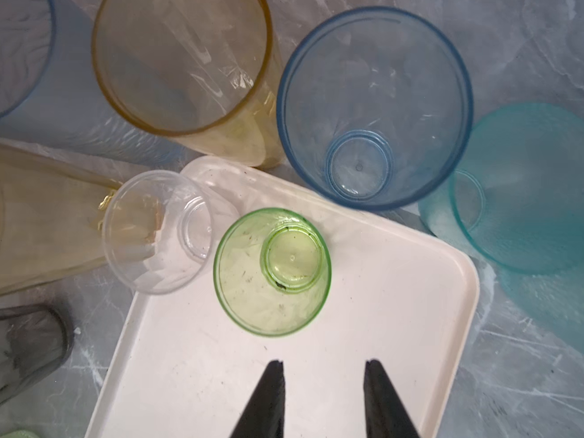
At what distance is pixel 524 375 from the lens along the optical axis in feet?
0.759

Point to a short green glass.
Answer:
(273,270)

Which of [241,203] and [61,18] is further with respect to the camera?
[241,203]

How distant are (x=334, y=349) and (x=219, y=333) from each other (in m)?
0.101

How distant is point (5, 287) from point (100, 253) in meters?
0.054

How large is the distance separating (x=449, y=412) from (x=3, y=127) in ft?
1.111

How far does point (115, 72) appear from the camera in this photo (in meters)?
0.148

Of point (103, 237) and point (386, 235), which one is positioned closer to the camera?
point (103, 237)

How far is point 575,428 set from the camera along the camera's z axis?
0.733ft

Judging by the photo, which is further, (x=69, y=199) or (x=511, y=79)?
(x=511, y=79)

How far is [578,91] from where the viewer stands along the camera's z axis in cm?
22.5

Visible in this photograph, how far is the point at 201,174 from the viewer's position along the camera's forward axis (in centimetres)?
28.3

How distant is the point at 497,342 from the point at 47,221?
32.0cm

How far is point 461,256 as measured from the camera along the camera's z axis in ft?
0.759

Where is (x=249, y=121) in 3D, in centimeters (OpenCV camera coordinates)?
(-2.0, -4.4, 14.6)

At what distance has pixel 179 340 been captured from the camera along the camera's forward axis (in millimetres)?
284

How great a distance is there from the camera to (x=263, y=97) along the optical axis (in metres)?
0.137

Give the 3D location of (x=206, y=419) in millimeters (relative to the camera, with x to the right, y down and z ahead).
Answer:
(-71, 161, 278)
